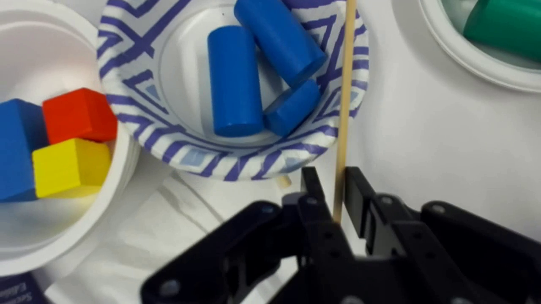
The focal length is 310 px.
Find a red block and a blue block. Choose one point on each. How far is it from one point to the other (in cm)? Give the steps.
Red block: at (77, 113), depth ≈ 18.7 cm
Blue block: at (23, 133), depth ≈ 19.1 cm
Difference in the image plane ≈ 3.8 cm
Depth difference = 19.1 − 18.7 = 0.4 cm
Distance = √(difference in the image plane² + depth difference²) = √(3.8² + 0.4²) = 3.8 cm
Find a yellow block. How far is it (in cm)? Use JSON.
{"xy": [72, 163], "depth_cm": 18.3}
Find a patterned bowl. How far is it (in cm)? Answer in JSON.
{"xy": [153, 55], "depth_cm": 20.7}
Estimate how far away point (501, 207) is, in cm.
19.3
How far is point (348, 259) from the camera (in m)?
0.087
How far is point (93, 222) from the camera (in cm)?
16.2
